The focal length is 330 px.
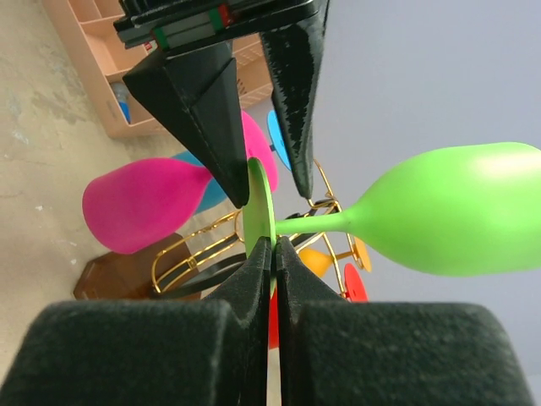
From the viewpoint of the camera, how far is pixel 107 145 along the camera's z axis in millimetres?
502

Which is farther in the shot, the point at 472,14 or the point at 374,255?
the point at 374,255

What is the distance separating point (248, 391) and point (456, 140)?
74.4cm

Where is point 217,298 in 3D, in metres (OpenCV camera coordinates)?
(-0.014, 0.022, 0.082)

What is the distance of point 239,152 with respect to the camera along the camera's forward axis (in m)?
0.17

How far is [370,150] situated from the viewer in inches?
28.67

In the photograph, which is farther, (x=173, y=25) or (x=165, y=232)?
(x=165, y=232)

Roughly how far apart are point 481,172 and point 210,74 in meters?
0.14

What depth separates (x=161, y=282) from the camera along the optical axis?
458 mm

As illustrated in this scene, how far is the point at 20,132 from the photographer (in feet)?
1.26

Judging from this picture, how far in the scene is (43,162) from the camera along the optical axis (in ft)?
1.30

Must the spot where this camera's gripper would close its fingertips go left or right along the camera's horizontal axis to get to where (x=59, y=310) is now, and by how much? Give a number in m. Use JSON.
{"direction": "left", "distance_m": 0.022}

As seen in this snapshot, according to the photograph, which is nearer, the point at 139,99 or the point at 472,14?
the point at 139,99

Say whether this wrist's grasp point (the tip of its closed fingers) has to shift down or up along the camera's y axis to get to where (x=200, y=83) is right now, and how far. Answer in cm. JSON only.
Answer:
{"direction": "up", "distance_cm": 7.1}

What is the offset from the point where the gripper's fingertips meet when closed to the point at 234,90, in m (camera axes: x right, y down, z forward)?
(-0.021, -0.078, 0.025)

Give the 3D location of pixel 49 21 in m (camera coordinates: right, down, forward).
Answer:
(-0.334, -0.274, 0.483)

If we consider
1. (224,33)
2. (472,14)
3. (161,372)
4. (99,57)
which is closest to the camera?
(161,372)

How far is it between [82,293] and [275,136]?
27.9cm

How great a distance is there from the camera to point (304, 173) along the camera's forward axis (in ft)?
0.51

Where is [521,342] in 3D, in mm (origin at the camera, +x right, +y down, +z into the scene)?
(556, 305, 743)

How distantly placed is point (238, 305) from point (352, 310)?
4.6cm

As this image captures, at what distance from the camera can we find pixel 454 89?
65.8cm

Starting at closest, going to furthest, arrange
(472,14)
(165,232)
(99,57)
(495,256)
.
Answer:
(495,256) < (165,232) < (99,57) < (472,14)

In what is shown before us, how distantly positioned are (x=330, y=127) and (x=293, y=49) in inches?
25.29

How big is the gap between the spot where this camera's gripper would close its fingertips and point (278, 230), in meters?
0.02

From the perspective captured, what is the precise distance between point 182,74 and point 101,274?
33.8 cm

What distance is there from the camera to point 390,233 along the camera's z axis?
17.8 cm
